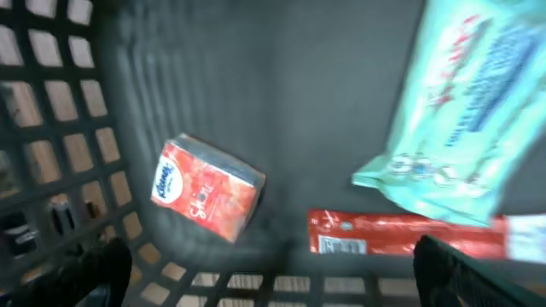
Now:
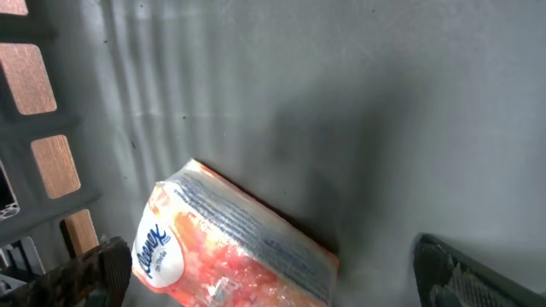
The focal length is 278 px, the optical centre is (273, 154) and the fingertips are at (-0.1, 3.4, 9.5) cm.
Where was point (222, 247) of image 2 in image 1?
[201, 166]
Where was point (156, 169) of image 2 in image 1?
[161, 145]
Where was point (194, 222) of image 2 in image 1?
[186, 156]
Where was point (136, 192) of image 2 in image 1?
[150, 162]
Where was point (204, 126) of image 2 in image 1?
[188, 119]
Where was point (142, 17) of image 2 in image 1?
[150, 62]
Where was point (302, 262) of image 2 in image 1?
[242, 170]
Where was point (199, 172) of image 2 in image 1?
[186, 138]
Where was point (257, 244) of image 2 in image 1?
[219, 163]
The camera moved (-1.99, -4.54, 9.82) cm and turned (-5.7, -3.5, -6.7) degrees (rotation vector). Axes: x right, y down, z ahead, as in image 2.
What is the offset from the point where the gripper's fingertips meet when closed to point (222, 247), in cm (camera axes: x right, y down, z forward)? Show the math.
In image 1: (201, 166)
Lens distortion: small
With the camera's turn undone = (201, 166) rotated by (5.7, 3.5, 6.7) degrees = (219, 131)
Disparity in y = 131 - 247 = -116 px
Pixels from centre = 131 - 154 = -23 px
Depth = (focal length * move down - pixels from centre * move ahead) / disparity = (278 * (-4.54) - (-23) * 9.82) / (-116) = (-1262.12 - (-225.86)) / (-116) = -1036.26 / (-116) = 8.9 cm
Right of the camera = (x - centre x) * depth / focal length = (222 - 273) * 8.9 / 278 = -1.6 cm
Down from the camera = (y - centre y) * depth / focal length = (247 - 154) * 8.9 / 278 = 3.0 cm
From the fingertips = (right, down, depth) - fingertips = (-1.6, 3.0, 8.9) - (-0.1, 3.4, 9.5) = (-1.5, -0.4, -0.6) cm
Between the fingers? yes
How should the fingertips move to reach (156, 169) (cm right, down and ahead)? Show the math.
In image 1: (161, 145)
Lens distortion: small
With the camera's turn undone = (161, 145) rotated by (5.7, 3.5, 6.7) degrees = (183, 106)
Disparity in y = 106 - 169 = -63 px
Pixels from centre = 106 - 154 = -48 px
Depth = (focal length * move down - pixels from centre * move ahead) / disparity = (278 * (-4.54) - (-48) * 9.82) / (-63) = (-1262.12 - (-471.36)) / (-63) = -790.76 / (-63) = 12.6 cm
Right of the camera = (x - centre x) * depth / focal length = (156 - 273) * 12.6 / 278 = -5.3 cm
Down from the camera = (y - centre y) * depth / focal length = (169 - 154) * 12.6 / 278 = 0.7 cm
From the fingertips = (right, down, depth) - fingertips = (-5.3, 0.7, 12.6) - (-0.1, 3.4, 9.5) = (-5.2, -2.7, 3.1) cm
Between the fingers? no
